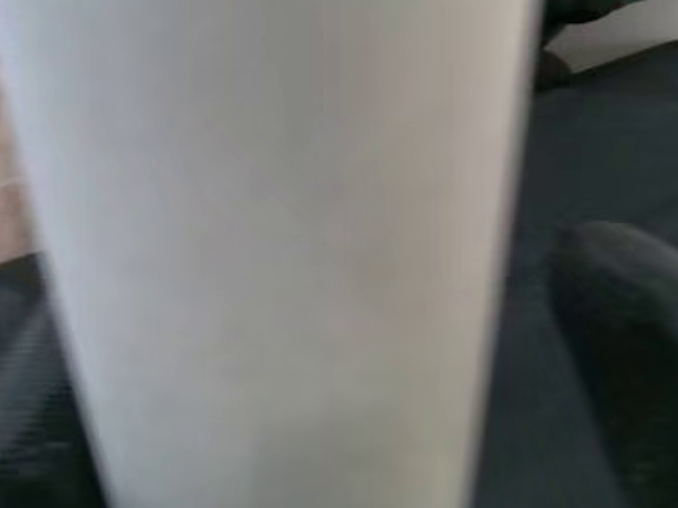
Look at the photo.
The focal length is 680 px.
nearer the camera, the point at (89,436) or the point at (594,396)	point at (89,436)
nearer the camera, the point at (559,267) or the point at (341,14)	point at (341,14)
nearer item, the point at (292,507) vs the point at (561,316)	point at (292,507)
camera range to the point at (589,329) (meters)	0.083
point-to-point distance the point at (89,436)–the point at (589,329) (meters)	0.057
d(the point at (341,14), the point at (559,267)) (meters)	0.058
